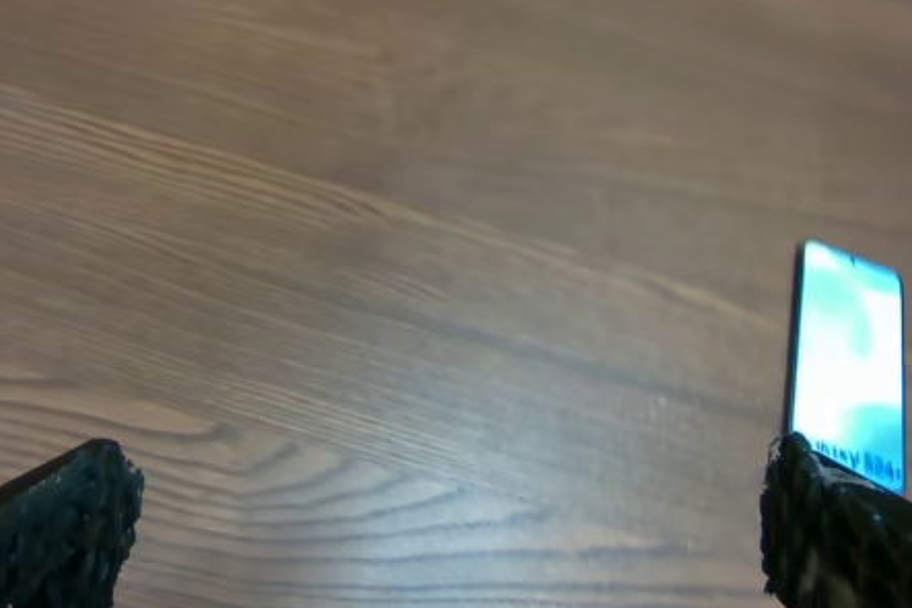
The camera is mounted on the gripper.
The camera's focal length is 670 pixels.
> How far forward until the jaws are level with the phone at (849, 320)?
About 30.9 cm
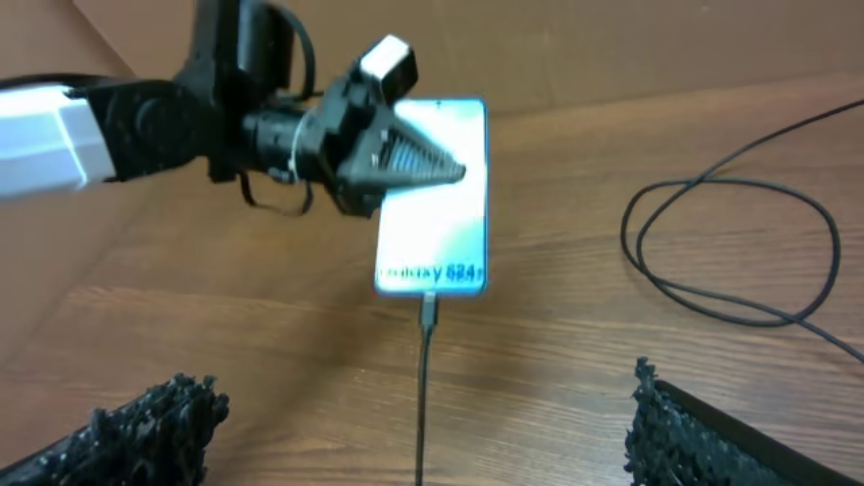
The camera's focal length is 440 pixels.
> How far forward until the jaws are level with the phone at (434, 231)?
About 19.2 cm
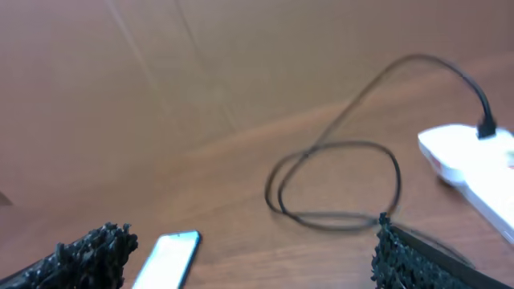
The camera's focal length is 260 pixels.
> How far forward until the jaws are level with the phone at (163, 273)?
About 16.3 cm
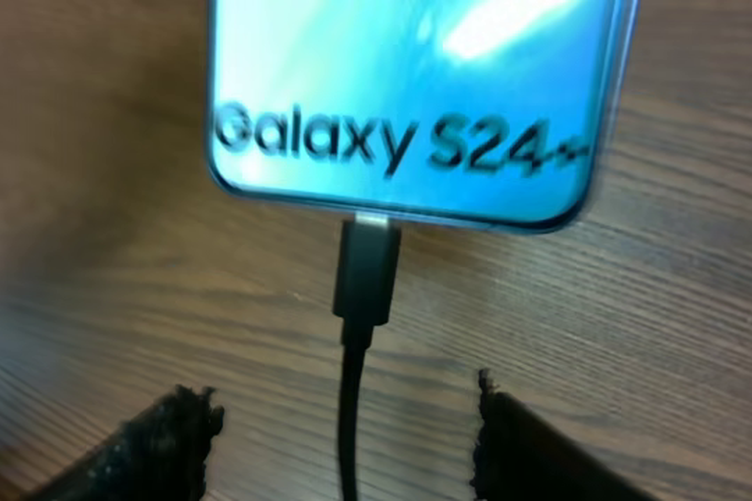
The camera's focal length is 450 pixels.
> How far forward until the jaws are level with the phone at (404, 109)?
About 1.2 cm
